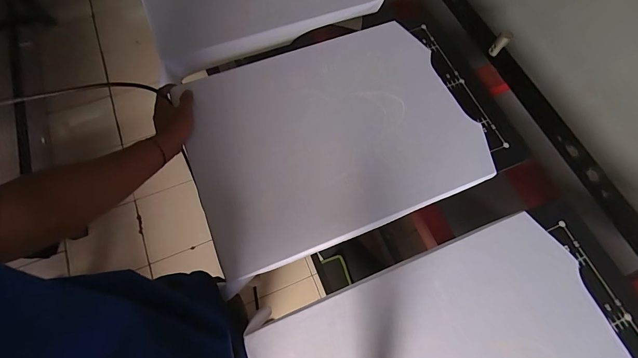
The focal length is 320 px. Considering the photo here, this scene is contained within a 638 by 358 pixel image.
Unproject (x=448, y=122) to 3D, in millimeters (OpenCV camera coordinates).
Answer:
(255, -111, 636)

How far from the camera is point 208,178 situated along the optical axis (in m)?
0.597

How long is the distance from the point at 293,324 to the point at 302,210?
18.7 centimetres

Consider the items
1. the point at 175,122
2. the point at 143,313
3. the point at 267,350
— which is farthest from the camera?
the point at 175,122

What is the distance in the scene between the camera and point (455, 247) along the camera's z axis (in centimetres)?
53.7

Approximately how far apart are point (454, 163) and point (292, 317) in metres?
0.393

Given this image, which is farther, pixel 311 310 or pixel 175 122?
pixel 175 122

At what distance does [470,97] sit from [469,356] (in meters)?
0.468

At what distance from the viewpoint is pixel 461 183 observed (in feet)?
1.921

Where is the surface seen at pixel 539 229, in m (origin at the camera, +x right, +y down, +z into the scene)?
(0.379, 0.086, 0.555)

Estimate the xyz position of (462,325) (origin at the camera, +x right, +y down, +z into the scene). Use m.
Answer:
(0.222, 0.228, 0.501)

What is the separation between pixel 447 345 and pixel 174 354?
38.6 centimetres

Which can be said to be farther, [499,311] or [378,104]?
[378,104]

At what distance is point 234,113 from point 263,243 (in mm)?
266

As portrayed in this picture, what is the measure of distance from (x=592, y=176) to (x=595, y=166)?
0.018 meters

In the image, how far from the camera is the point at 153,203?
60.23 inches

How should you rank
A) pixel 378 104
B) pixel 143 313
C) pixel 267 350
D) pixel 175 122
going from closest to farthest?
pixel 143 313 → pixel 267 350 → pixel 175 122 → pixel 378 104

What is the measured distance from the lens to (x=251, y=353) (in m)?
0.470

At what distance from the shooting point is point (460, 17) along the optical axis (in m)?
0.797

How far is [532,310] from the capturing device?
1.684 feet

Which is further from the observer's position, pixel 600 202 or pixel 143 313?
pixel 600 202

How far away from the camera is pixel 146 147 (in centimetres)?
53.5

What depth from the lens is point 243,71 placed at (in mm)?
665
